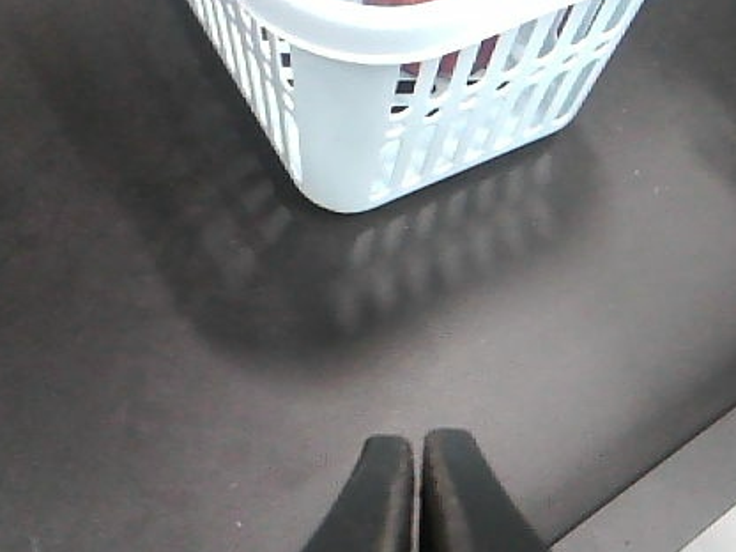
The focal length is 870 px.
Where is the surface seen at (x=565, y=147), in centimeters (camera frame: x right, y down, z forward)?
(9.8, -6.3, 42.6)

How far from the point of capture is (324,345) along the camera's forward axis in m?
0.368

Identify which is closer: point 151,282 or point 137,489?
point 137,489

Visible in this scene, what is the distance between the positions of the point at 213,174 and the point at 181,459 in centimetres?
13.2

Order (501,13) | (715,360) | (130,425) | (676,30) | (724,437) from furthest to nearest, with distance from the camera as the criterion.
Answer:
1. (676,30)
2. (715,360)
3. (130,425)
4. (724,437)
5. (501,13)

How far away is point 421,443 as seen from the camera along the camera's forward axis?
110 millimetres

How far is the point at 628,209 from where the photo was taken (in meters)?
0.410

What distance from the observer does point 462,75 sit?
0.322 metres

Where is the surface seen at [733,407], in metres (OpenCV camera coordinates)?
(0.153, 0.055, 0.359)

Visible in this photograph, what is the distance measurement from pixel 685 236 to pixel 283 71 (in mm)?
200

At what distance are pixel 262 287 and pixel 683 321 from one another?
18.6cm

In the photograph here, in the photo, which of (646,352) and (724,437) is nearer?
(724,437)

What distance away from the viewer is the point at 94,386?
1.160 feet

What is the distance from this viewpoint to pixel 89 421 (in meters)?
0.347

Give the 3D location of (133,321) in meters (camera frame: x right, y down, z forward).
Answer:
(-0.095, 0.019, 0.368)

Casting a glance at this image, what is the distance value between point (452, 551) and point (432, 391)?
276 mm

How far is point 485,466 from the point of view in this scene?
10.2 cm

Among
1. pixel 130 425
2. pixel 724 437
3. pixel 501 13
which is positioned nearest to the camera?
pixel 501 13

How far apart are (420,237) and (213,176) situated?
99 mm

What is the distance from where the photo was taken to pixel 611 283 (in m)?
0.390

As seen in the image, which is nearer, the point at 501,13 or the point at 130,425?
the point at 501,13

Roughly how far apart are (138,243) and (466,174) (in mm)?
152

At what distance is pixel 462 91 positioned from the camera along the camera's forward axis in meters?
0.337
